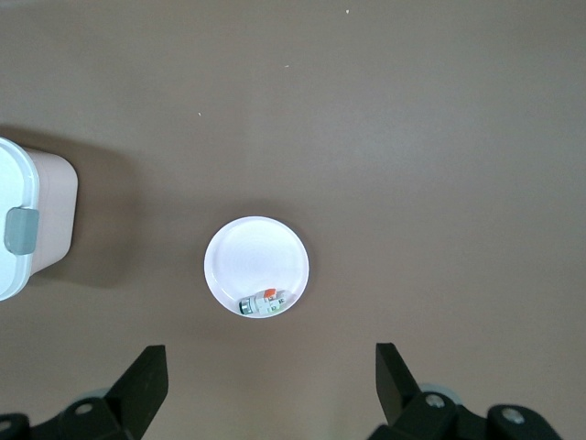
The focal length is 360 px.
> Assess if the spot at pixel 126,35 is at a larger distance from the camera than the spot at pixel 317,416. Answer yes or no.
no
> Is the spot at pixel 210,360 more than 38 centimeters from where the picture was taken? Answer yes or no.
yes
> Looking at this photo, what's the depth of the spot at pixel 275,369?
The spot at pixel 275,369 sits about 66.8 centimeters away.
> How much distance separates the camera from the spot at pixel 285,406?
Roughly 67.9 centimeters.
> What is the depth value of the spot at pixel 410,357?
Somewhere near 65.3 centimeters.
> Please report the distance between the lens and the spot at pixel 242,16.
Somewhere near 57.2 centimeters.
> Could you work out the distance between the spot at pixel 317,416 and the spot at pixel 410,357?
It's about 21.3 centimeters.
